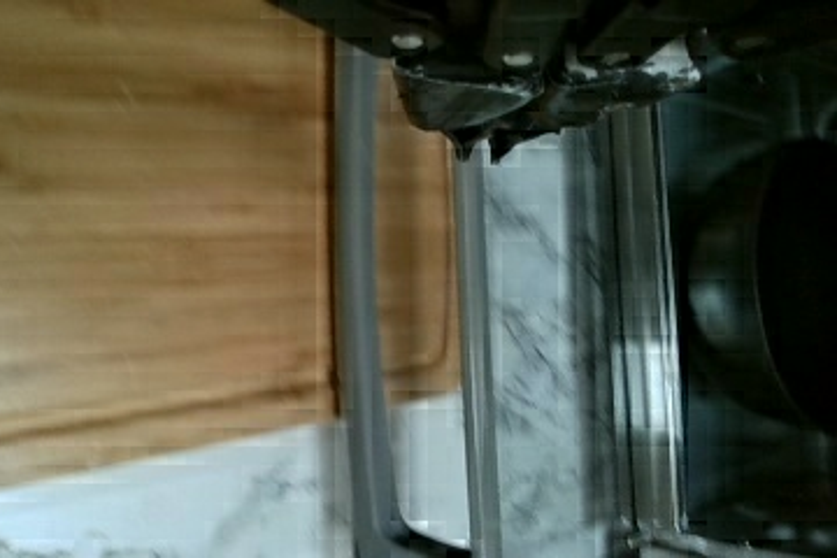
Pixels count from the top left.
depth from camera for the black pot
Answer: ~36.7 cm
